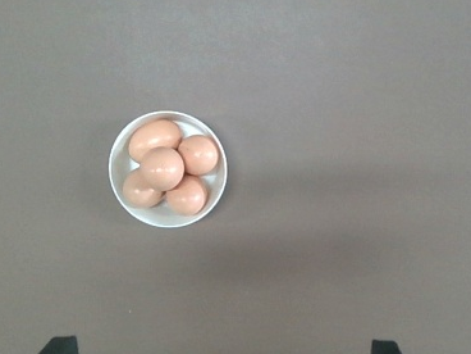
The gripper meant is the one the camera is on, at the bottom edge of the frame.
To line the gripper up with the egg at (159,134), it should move 92 millimetres to the left and 58 millimetres up.
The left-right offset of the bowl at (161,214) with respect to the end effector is 91 millimetres to the left.
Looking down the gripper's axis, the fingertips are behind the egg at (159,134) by 352 millimetres.
